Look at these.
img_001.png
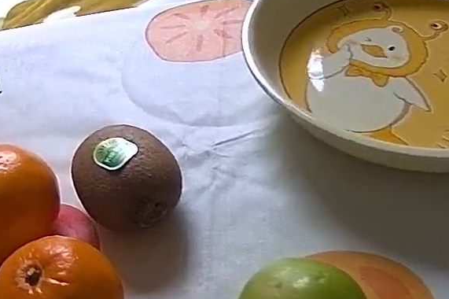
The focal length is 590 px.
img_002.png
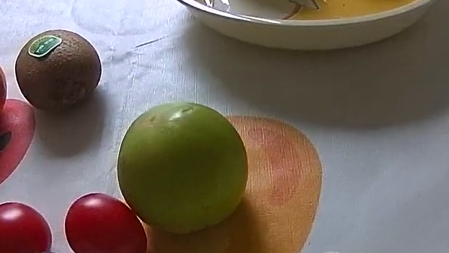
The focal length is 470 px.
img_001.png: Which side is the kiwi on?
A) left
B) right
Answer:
A) left
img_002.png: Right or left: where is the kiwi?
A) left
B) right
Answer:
A) left
